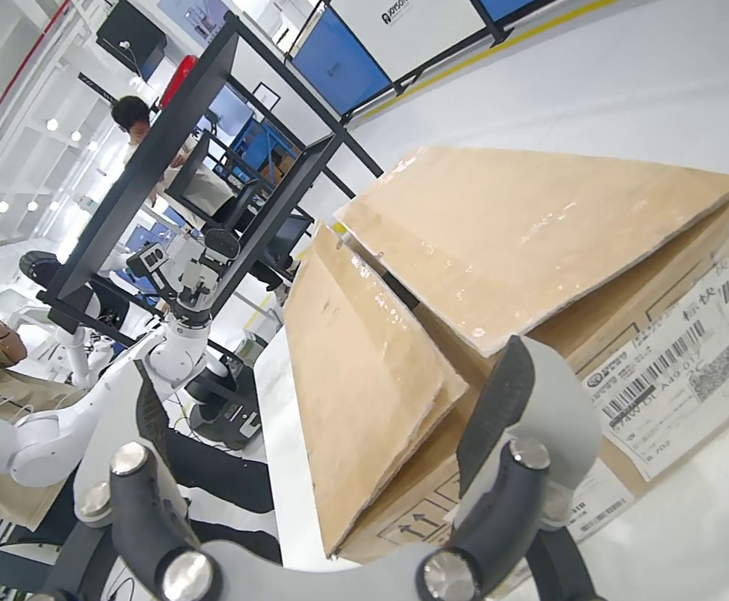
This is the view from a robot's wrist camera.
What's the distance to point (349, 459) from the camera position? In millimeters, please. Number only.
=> 178
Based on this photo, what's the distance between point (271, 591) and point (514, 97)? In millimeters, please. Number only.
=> 2352
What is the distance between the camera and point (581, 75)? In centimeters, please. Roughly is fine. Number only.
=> 164
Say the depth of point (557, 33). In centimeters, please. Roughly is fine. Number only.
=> 203
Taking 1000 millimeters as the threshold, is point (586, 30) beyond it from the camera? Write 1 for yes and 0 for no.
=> 1
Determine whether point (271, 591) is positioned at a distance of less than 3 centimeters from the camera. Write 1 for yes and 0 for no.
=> 0
